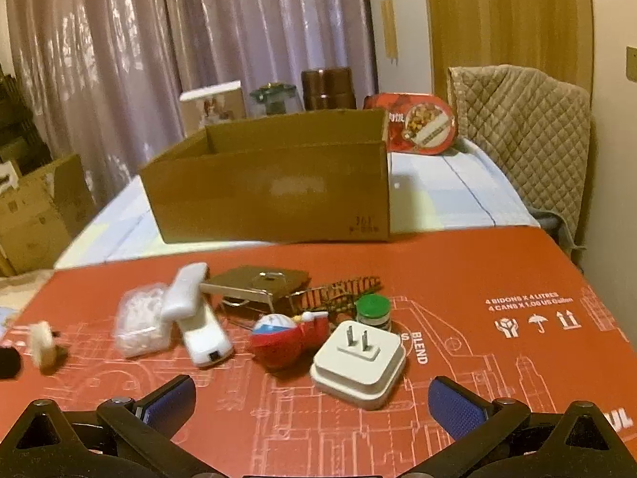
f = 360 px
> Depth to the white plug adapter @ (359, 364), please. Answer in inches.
10.3 in
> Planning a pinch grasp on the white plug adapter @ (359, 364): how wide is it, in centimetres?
6.3 cm
